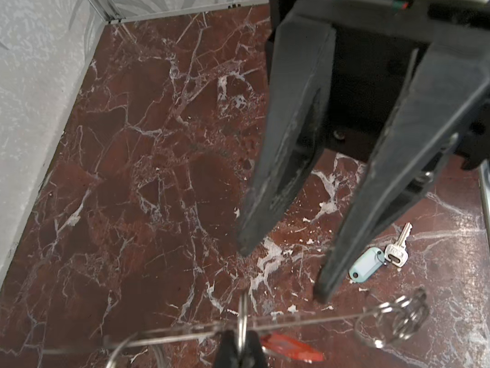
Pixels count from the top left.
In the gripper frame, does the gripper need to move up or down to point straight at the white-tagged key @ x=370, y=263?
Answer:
down
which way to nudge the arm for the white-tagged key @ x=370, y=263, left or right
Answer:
right
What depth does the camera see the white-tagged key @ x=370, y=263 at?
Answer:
approximately 381 mm
